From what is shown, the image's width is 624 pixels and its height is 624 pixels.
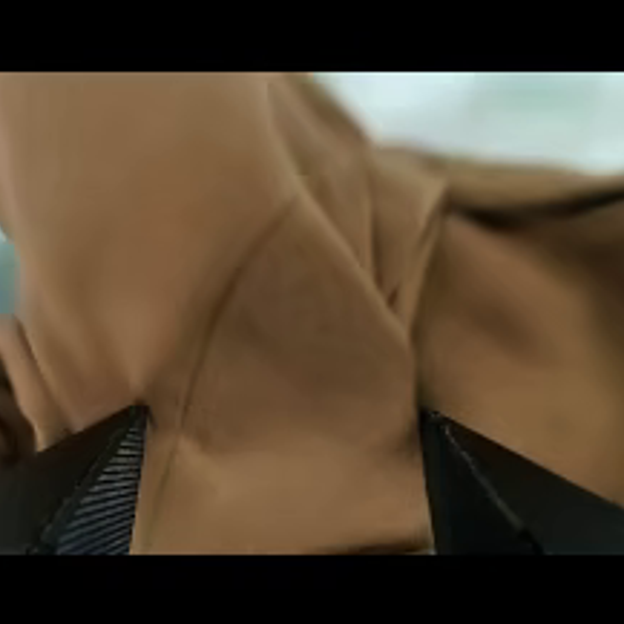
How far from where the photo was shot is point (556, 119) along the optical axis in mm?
211

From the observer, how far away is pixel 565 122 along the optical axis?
0.692 ft

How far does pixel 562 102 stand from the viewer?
0.688 feet

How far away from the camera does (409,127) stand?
0.208m

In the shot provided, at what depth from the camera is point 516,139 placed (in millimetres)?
211

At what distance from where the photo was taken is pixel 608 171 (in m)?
0.212

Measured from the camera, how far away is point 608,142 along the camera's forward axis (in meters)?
0.212

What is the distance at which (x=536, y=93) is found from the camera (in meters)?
0.208

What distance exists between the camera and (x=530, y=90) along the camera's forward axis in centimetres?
20.8
